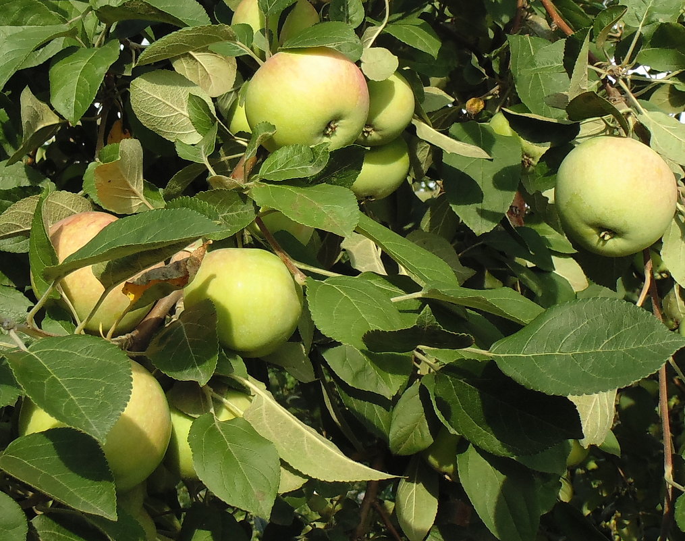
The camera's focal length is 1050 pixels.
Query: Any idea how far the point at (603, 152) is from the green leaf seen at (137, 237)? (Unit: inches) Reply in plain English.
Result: The actual distance between the point at (603, 152) and the green leaf seen at (137, 237) is close to 13.0 inches.
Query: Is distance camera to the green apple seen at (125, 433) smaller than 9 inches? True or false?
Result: False.
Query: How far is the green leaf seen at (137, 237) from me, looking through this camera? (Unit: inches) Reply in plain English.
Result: Measured from the camera, the green leaf seen at (137, 237) is 18.6 inches away.
